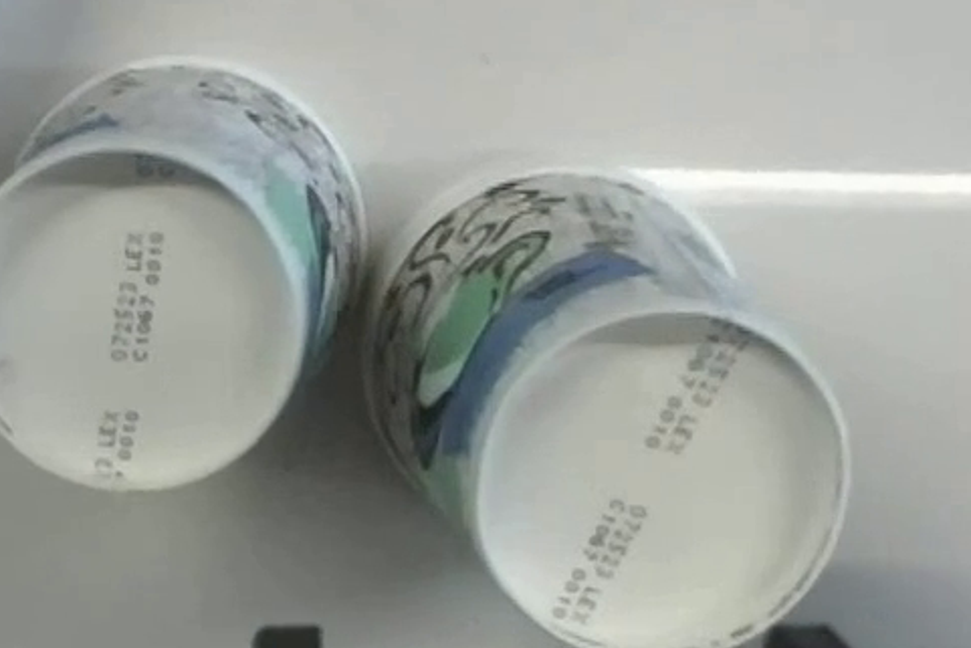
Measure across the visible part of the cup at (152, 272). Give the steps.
Real size ≈ 6.1 cm
Endpoints: (8, 179), (308, 373)
Size in the image = √((308 − 8)² + (373 − 179)²) = 357 px
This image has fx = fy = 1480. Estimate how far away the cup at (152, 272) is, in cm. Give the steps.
Distance from the camera = focal length × real size ÷ size in the image = 1480 × 6.1 ÷ 357 = 25.3 cm
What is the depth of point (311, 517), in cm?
38.2
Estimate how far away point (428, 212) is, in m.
0.354
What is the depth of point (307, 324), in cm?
26.3
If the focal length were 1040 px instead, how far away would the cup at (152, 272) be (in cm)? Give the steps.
Distance from the camera = focal length × real size ÷ size in the image = 1040 × 6.1 ÷ 357 = 17.8 cm
